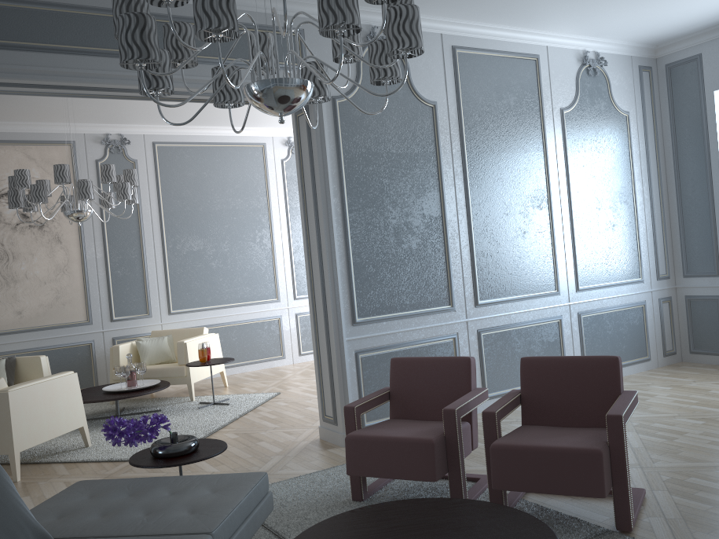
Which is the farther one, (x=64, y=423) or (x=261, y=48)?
(x=64, y=423)

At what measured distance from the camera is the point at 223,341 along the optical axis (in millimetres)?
7730

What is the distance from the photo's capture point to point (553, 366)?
125 inches

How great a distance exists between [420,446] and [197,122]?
210 inches

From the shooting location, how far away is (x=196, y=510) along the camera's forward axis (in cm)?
236

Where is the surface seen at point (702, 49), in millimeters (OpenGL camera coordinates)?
(2813, 1803, -5657)

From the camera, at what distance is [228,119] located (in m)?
7.35

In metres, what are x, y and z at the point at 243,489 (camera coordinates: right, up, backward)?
(-0.42, -0.79, -2.51)

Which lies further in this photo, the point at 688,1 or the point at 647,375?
the point at 647,375

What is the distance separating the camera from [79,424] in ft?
16.0

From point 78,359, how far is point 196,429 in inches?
95.3

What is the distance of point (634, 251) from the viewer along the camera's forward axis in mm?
5787

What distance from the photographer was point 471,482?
3.43 m

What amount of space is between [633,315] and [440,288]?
6.64 feet

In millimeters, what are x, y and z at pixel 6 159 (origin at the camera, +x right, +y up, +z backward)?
(-3361, 1045, -6697)

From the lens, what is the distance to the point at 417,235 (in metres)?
4.65

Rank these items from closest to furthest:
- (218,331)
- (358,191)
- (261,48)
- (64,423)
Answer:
(261,48)
(358,191)
(64,423)
(218,331)

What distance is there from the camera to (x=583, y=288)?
544cm

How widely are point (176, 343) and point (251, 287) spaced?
4.17 ft

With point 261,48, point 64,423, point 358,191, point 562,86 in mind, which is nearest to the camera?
point 261,48

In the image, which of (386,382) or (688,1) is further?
(688,1)

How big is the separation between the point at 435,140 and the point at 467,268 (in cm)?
91

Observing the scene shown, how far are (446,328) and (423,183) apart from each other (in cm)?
100
